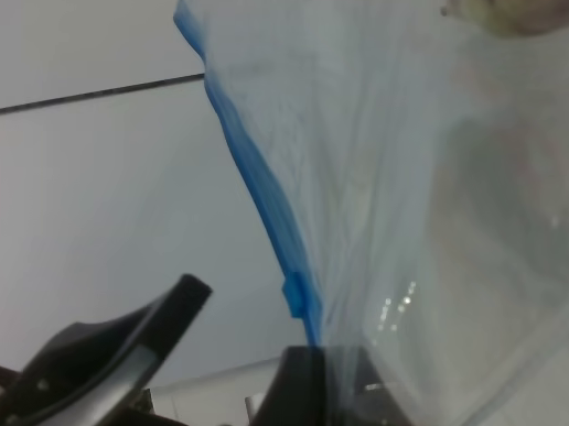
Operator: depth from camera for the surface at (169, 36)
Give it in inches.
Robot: 29.8in
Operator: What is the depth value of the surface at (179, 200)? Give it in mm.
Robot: 809mm
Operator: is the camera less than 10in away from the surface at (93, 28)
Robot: nope
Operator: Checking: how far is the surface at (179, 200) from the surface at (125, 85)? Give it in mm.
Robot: 146mm
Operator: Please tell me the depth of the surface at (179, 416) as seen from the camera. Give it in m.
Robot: 1.366m
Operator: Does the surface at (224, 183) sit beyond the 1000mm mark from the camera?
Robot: nope
